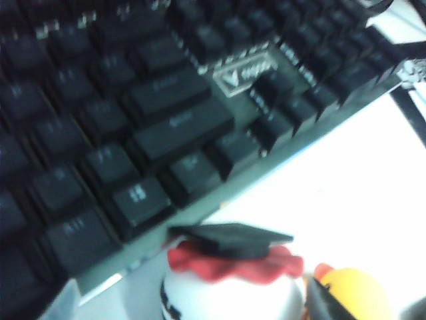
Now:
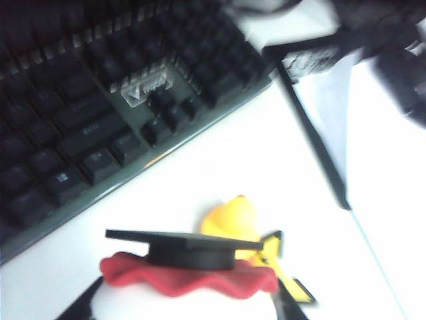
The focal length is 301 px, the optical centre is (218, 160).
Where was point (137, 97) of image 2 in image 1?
[234, 83]
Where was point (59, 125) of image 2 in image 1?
[133, 109]
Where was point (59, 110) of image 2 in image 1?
[133, 86]
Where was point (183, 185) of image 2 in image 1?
[290, 218]
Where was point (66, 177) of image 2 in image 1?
[143, 194]
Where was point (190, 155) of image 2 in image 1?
[294, 175]
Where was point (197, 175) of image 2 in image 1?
[307, 204]
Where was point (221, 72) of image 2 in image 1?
[349, 58]
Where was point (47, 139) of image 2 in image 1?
[114, 128]
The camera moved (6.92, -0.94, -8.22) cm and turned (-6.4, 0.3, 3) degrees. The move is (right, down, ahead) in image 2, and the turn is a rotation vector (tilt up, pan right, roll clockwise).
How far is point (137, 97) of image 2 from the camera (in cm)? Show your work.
Match in image 1: (234, 83)
Lens distortion: small
Corrected for the turn = (234, 83) rotated by (6.4, -0.3, -3) degrees = (228, 45)
Shift in x = 228 - 137 = 91 px
Pixels from centre = 228 - 218 = 10 px
Depth = (focal length × move right - pixels from centre × move ahead) / shift = (301 × 6.92 - 10 × (-8.22)) / 91 = (2082.92 - (-82.2)) / 91 = 2165.12 / 91 = 23.8 cm
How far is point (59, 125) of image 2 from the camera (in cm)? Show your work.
Match in image 1: (133, 109)
Lens distortion: small
Corrected for the turn = (133, 109) rotated by (6.4, -0.3, -3) degrees = (126, 78)
Shift in x = 126 - 59 = 67 px
Pixels from centre = 126 - 218 = -92 px
Depth = (focal length × move right - pixels from centre × move ahead) / shift = (301 × 6.92 - (-92) × (-8.22)) / 67 = (2082.92 - 756.24) / 67 = 1326.68 / 67 = 19.8 cm
